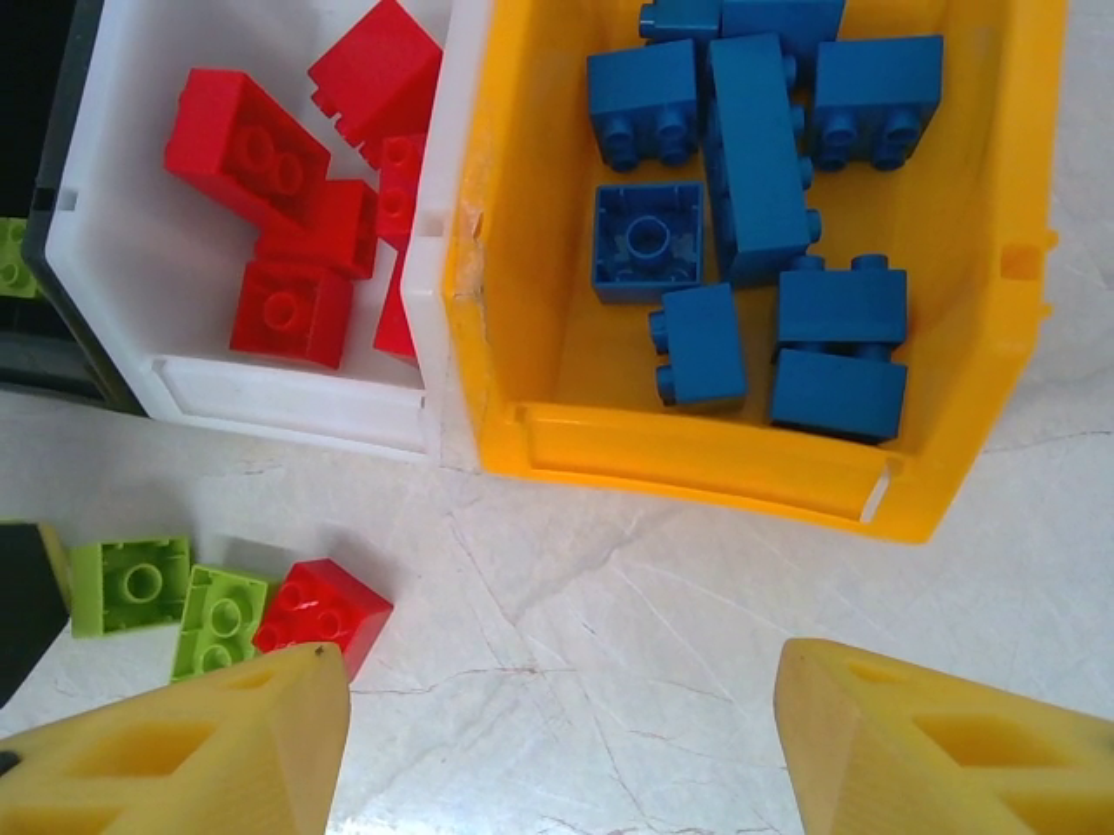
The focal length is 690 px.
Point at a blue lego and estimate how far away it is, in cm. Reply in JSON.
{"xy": [879, 87], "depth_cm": 18.1}
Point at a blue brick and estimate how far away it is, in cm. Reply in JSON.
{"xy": [693, 329], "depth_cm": 18.5}
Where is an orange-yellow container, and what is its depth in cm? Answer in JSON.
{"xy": [559, 364], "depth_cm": 22.4}
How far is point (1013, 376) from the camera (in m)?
0.132
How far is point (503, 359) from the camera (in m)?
0.174
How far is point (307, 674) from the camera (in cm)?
8.0
